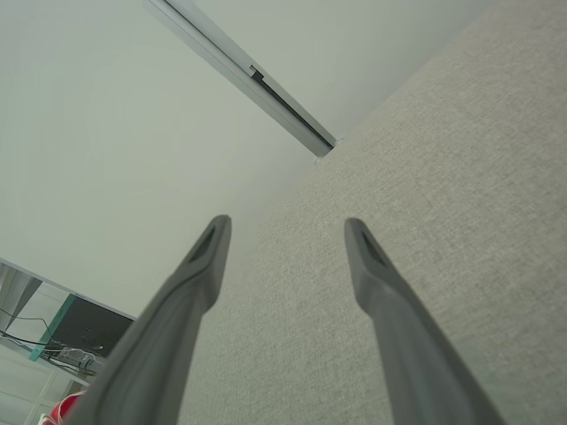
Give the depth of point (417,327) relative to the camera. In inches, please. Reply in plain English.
In this image, the depth of point (417,327) is roughly 2.5 in.
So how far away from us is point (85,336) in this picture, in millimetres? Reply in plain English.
Point (85,336) is at a depth of 1769 mm.
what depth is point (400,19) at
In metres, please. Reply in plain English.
The camera is separated from point (400,19) by 0.533 m.
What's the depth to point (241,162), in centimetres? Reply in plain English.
Along the camera's viewing axis, point (241,162) is 73.4 cm out.
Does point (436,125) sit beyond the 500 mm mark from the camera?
nope
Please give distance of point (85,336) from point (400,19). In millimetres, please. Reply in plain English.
The estimated distance from point (400,19) to point (85,336) is 2204 mm.
